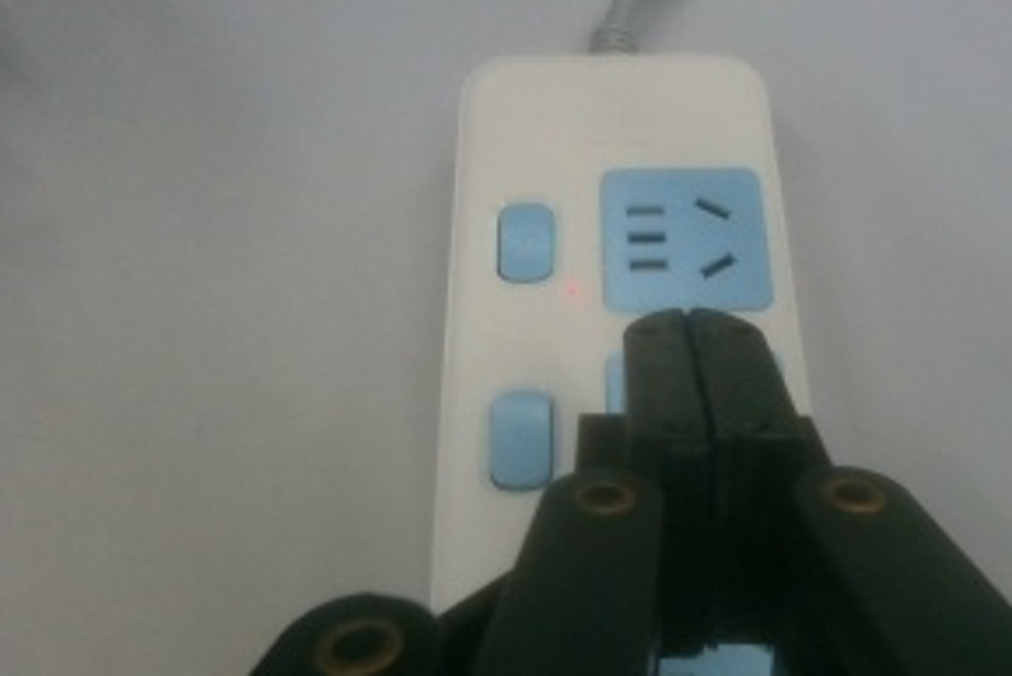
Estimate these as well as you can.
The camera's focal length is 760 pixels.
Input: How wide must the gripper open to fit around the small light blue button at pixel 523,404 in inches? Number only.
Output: 0.4
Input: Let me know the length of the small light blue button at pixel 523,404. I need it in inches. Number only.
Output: 0.7
